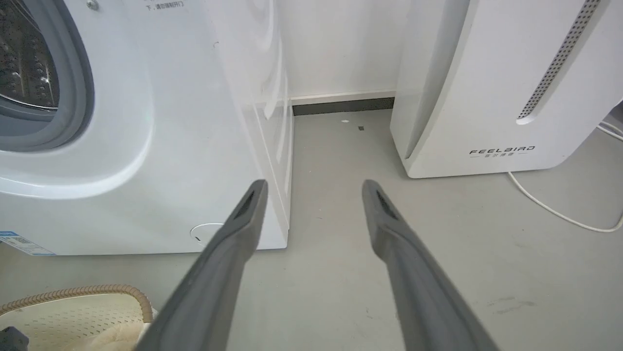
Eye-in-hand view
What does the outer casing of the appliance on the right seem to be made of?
Probably white plastic
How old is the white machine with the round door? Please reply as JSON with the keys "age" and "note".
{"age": null, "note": "The photo can't show how old the machine is."}
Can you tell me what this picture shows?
It shows a white front-loading washing machine on the left and a white FEELBIRD appliance on the right on a grey floor, with part of a cream container at the lower left and two dark gripper fingers in front.
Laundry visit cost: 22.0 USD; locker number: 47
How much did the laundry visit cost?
22.0 USD
Between the washing machine at (170, 146) and the white appliance marked FEELBIRD at (486, 88), which is nearer the lens?
the washing machine
